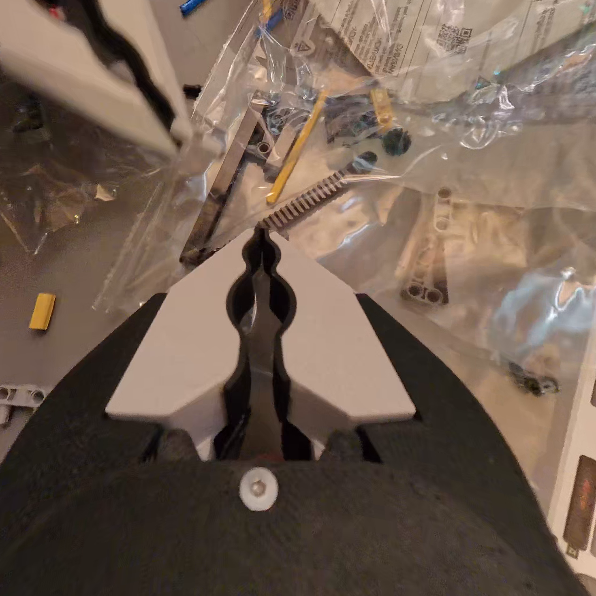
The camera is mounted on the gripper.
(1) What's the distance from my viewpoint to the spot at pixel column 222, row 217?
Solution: 15.7 centimetres.
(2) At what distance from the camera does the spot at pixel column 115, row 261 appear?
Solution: 15.2 centimetres.
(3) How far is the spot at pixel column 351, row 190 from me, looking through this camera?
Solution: 16.3 centimetres.
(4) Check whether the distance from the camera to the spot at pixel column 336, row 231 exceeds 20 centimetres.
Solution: No.
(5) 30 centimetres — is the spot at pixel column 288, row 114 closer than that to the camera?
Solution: Yes.
